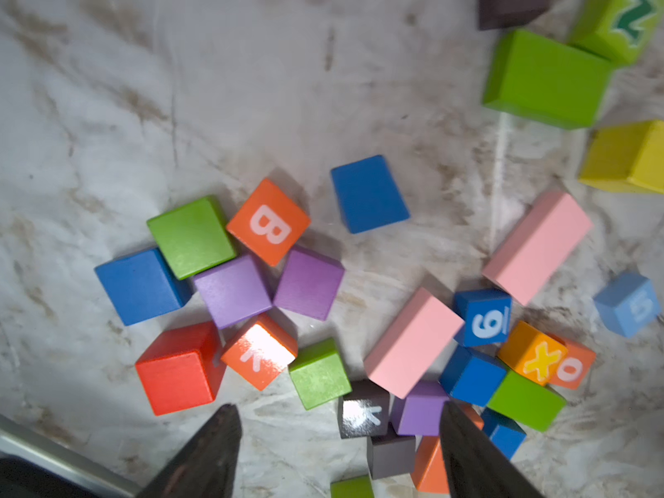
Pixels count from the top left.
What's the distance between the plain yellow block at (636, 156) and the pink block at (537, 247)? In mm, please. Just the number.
59
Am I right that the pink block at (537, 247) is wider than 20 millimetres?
Yes
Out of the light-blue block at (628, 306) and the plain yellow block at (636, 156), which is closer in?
plain yellow block
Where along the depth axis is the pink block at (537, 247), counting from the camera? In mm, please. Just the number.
162
